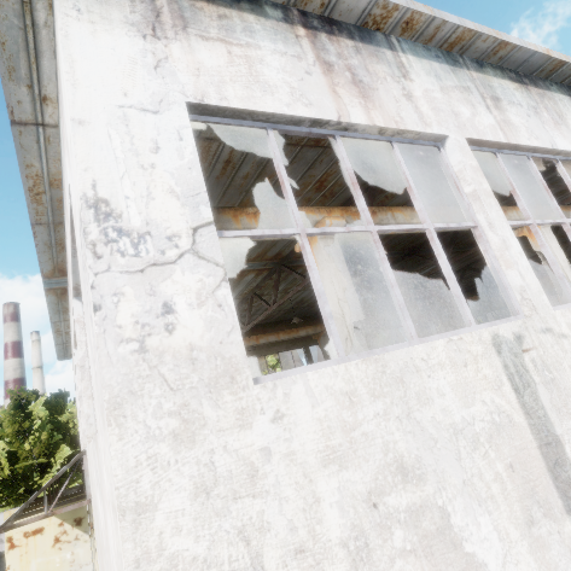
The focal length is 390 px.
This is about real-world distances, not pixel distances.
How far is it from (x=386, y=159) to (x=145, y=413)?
28.6 ft

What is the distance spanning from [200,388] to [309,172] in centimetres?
732

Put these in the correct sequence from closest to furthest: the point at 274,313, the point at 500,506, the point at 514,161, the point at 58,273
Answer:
the point at 500,506 < the point at 58,273 < the point at 514,161 < the point at 274,313

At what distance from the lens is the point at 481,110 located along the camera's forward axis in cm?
618

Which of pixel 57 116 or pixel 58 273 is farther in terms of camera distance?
pixel 58 273

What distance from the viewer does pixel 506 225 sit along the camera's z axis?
5178 mm

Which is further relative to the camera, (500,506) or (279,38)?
(279,38)

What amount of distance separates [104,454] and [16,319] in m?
92.7

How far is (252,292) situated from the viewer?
16953 millimetres

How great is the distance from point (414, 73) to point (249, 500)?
19.4 ft

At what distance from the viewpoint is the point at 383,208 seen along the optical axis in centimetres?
878

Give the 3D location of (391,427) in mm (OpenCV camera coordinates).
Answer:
(847, 1144, 3200)

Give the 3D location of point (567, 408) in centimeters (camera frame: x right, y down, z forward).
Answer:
(298, 130, 429)

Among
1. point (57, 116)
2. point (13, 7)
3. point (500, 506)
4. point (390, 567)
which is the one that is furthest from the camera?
point (57, 116)

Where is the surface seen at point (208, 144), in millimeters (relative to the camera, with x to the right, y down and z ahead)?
(-1457, -2643, 7068)

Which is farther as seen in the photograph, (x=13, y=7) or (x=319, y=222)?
(x=319, y=222)

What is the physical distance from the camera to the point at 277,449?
2.71 m

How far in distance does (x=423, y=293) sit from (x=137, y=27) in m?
29.0

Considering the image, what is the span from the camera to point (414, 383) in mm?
3481

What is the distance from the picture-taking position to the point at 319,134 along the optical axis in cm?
448

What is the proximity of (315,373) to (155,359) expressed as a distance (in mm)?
1233

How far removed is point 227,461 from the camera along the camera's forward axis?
99.7 inches

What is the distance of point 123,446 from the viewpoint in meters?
2.29
